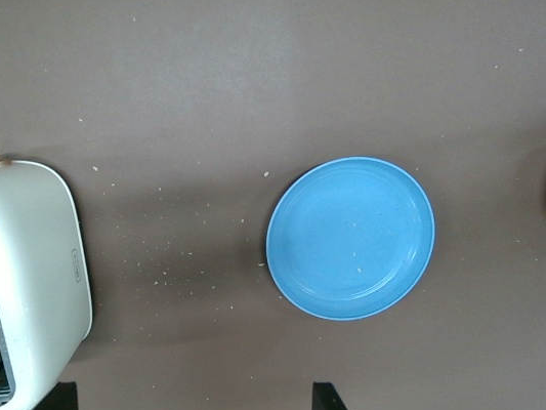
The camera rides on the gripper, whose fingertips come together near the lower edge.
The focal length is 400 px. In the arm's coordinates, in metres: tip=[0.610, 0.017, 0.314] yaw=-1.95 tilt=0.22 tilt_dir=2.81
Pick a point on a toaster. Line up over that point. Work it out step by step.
Toaster: at (13, 256)
Going straight down, the gripper lands at: (209, 210)
Gap right in the picture ≈ -0.160 m
Gap up in the picture ≈ 0.000 m
Picture right, in the arm's axes = (cos(yaw), sin(yaw)) = (cos(-1.95), sin(-1.95)) = (-0.370, -0.929)
Picture up, in the arm's axes = (-sin(yaw), cos(yaw)) = (0.929, -0.370)
Move = gap right × picture right + gap up × picture up = -0.160 × (-0.370, -0.929) + 0.000 × (0.929, -0.370) = (0.059, 0.149) m
New position = tip + move = (0.610, 0.017) + (0.059, 0.149) = (0.669, 0.166) m
Distance to move = √(0.059² + 0.149²) = 0.160 m
Lined up already (within 0.02 m)? 0.160 ≥ 0.02, so no
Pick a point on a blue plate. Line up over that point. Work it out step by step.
Blue plate: at (351, 238)
Going straight down, the gripper lands at: (209, 210)
Gap right in the picture ≈ 0.171 m
Gap up in the picture ≈ -0.036 m
Picture right, in the arm's axes = (cos(yaw), sin(yaw)) = (cos(-1.95), sin(-1.95)) = (-0.370, -0.929)
Picture up, in the arm's axes = (-sin(yaw), cos(yaw)) = (0.929, -0.370)
Move = gap right × picture right + gap up × picture up = 0.171 × (-0.370, -0.929) + (-0.036) × (0.929, -0.370) = (-0.097, -0.146) m
New position = tip + move = (0.610, 0.017) + (-0.097, -0.146) = (0.513, -0.129) m
Distance to move = √((-0.097)² + (-0.146)²) = 0.175 m
Lined up already (within 0.02 m)? 0.175 ≥ 0.02, so no
